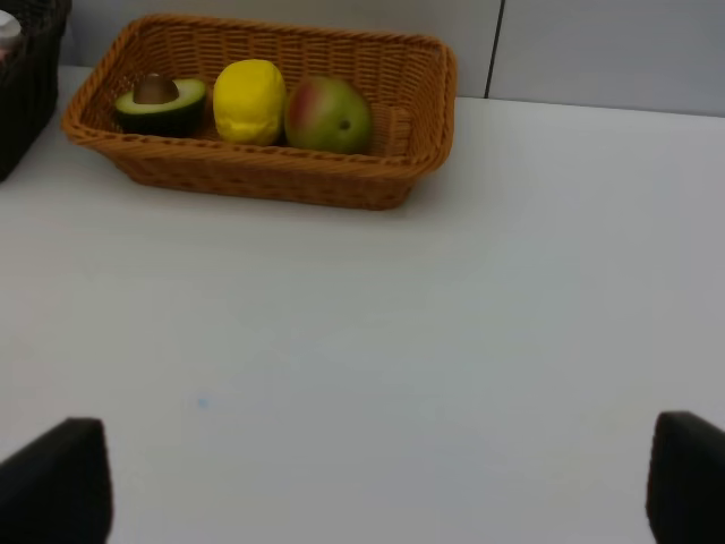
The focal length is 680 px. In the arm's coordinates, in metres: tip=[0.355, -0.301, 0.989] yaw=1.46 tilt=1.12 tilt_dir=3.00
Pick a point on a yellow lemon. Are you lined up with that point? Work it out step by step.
Yellow lemon: pixel (250, 93)
Spot straight below the gripper: below the picture
Error right in the picture ≈ -0.074 m
Error up in the picture ≈ 0.389 m
Picture right, in the arm's axes = (cos(yaw), sin(yaw)) = (cos(1.46), sin(1.46)) = (0.111, 0.994)
Picture up, in the arm's axes = (-sin(yaw), cos(yaw)) = (-0.994, 0.111)
Move = error right * picture right + error up * picture up = -0.074 * (0.111, 0.994) + 0.389 * (-0.994, 0.111) = (-0.395, -0.030) m
Goal = tip + move = (0.355, -0.301) + (-0.395, -0.030) = (-0.040, -0.331) m
Length of the move = sqrt((-0.395)^2 + (-0.030)^2) = 0.396 m
Lined up (within 0.02 m)? 0.396 >= 0.02, so no
